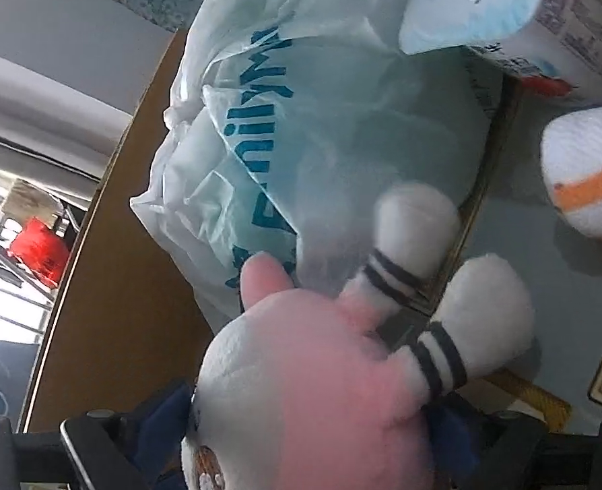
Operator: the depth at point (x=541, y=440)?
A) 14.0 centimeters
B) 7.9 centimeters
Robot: B)
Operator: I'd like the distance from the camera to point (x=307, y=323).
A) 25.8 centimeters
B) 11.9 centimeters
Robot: B)
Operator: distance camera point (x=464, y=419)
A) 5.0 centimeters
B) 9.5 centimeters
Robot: B)
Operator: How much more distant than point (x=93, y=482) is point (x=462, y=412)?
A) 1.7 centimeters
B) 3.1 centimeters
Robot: B)
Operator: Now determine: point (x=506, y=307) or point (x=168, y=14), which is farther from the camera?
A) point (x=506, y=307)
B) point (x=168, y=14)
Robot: B)
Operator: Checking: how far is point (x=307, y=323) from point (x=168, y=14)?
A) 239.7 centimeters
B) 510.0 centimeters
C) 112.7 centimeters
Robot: A)
